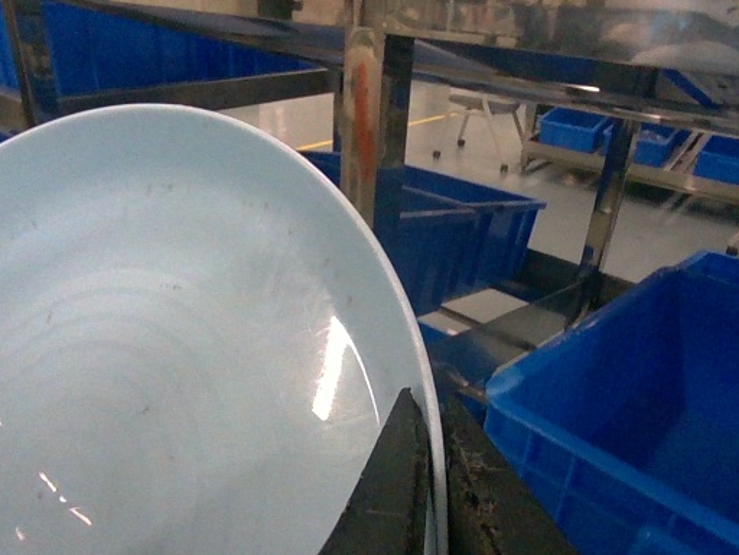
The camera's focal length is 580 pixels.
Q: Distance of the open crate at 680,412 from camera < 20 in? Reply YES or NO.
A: NO
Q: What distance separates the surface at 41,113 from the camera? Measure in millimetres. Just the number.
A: 852
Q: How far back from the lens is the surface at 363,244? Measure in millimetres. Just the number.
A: 101
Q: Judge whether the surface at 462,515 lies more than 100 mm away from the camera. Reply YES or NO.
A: NO
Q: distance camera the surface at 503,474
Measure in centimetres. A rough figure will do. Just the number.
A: 8
